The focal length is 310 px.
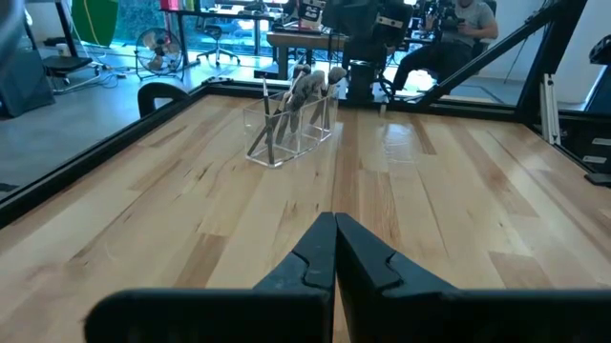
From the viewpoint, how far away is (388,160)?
489 millimetres

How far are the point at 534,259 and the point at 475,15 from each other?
3338mm

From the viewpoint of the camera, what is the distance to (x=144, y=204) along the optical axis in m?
0.36

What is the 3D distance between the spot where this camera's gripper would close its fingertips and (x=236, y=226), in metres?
0.24

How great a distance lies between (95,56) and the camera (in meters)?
4.30

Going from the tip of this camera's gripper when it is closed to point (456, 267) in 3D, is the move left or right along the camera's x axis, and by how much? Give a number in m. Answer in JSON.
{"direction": "right", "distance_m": 0.135}

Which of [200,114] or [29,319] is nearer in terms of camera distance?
[29,319]

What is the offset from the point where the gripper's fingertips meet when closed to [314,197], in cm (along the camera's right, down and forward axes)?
(-0.1, 1.0, 28.1)

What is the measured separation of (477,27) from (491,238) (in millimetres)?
3284

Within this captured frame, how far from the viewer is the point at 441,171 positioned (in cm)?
46.9

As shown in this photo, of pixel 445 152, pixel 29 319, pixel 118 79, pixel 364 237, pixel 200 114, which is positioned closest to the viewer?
pixel 364 237

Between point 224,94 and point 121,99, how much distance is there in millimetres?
3127

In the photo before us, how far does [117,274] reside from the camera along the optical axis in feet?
0.88

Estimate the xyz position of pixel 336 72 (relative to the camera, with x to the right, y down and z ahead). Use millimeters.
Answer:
(45, -159, 483)

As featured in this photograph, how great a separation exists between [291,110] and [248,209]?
0.556 ft

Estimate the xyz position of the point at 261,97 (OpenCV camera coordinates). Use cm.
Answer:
(-11.0, -18.2, 73.2)

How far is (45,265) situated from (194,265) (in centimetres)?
13.0

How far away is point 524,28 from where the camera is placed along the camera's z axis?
0.59m

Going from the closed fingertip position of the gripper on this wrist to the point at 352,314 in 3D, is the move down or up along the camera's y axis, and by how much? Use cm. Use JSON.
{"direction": "down", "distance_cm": 1.8}

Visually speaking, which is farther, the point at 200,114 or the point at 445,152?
the point at 200,114

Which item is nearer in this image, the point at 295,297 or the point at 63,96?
the point at 295,297

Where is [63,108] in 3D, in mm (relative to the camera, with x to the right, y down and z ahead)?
(-2342, -637, 2935)

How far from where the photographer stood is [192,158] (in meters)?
0.46

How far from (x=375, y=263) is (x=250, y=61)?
4571mm

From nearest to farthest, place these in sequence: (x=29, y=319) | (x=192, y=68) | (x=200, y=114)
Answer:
(x=29, y=319) → (x=200, y=114) → (x=192, y=68)

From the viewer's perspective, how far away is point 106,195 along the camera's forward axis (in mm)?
368

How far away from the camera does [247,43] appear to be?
4209 mm
